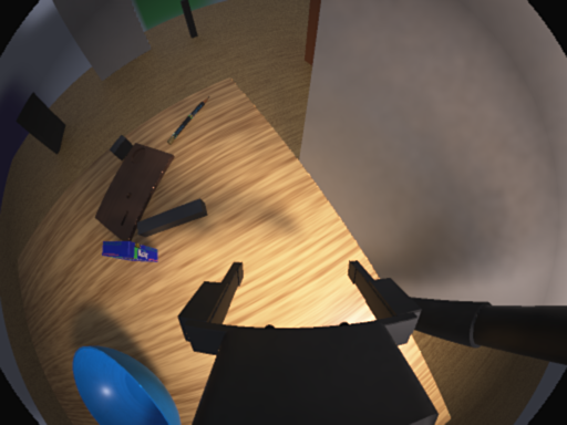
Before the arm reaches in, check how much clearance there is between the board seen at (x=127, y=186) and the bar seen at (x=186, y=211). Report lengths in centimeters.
1.4
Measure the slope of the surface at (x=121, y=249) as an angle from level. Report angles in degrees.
0
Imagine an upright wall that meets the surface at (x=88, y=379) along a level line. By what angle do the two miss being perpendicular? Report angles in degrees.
70
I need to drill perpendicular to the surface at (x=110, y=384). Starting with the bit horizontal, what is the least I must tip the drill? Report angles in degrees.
44
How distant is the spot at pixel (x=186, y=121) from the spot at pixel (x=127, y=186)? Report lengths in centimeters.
15.8
